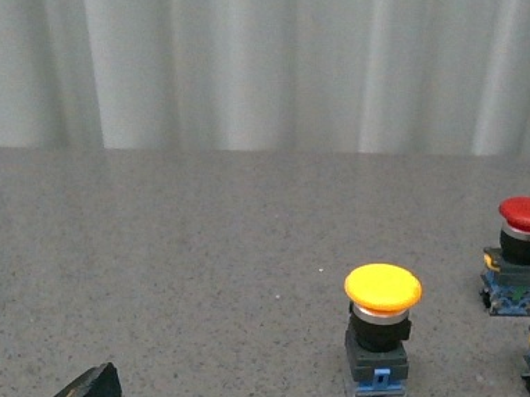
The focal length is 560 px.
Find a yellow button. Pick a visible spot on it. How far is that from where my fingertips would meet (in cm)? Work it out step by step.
Where the fingertips would meet: at (336, 377), depth ≈ 10.2 cm
Yellow button: at (382, 288), depth ≈ 27.8 cm
Forward = object depth − fingertip depth = 27.8 − 10.2 = 17.6 cm
Right of the fingertips ≈ 3.8 cm
Down from the fingertips ≈ -0.8 cm
Distance = √(forward² + right² + down²) = √(17.6² + 3.8² + (-0.8)²) = 18.0 cm
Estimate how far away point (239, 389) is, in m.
0.318
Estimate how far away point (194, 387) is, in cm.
31.8
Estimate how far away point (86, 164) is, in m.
0.650
